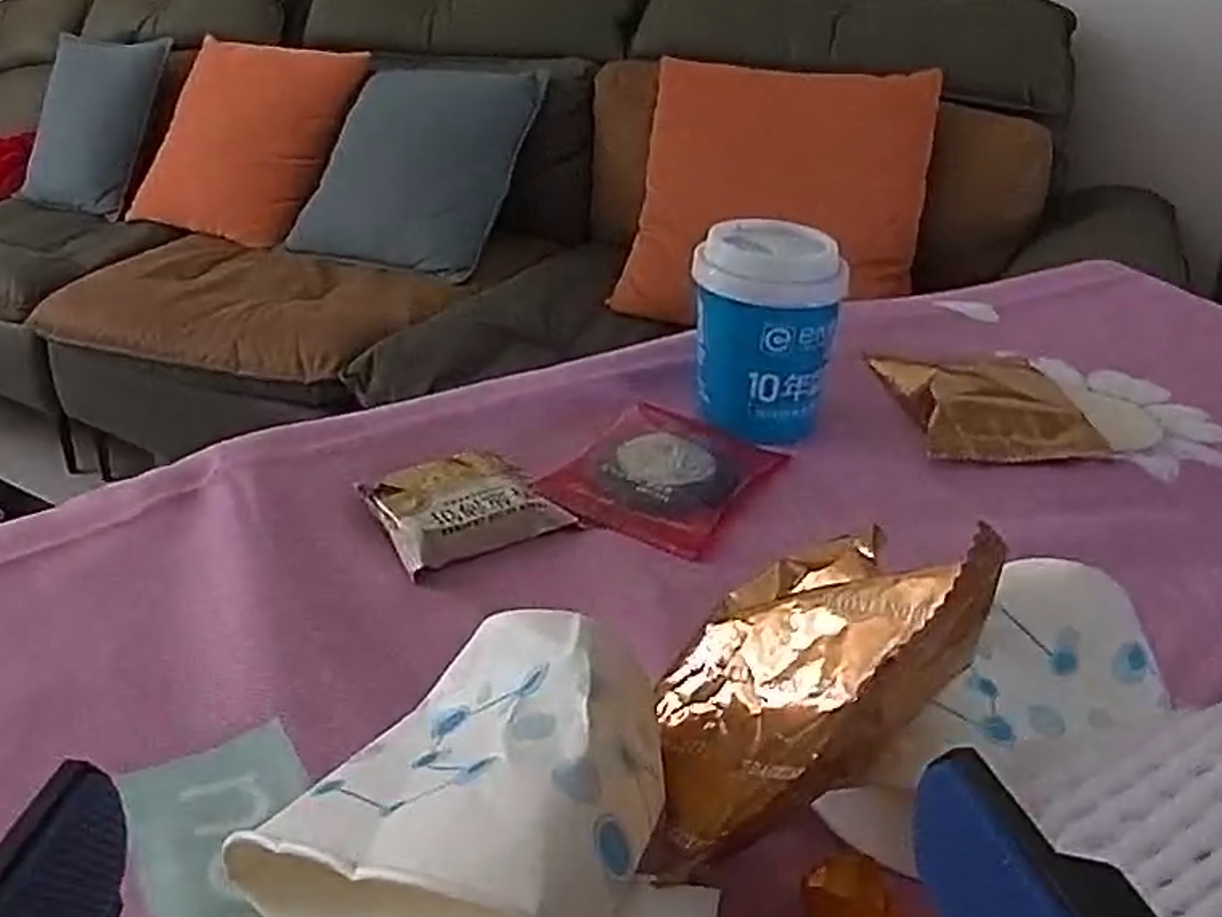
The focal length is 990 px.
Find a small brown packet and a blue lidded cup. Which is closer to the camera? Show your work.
Small brown packet: at (466, 505), depth: about 31.1 cm
Blue lidded cup: at (771, 328), depth: about 34.7 cm
Comparison: 31.1 < 34.7
Answer: small brown packet
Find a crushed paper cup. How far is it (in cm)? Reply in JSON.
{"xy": [458, 818], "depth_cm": 15.5}
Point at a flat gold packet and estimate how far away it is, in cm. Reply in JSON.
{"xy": [988, 408], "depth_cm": 36.6}
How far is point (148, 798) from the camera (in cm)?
21.8
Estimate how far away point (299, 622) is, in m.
0.273
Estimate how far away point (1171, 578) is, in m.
0.287
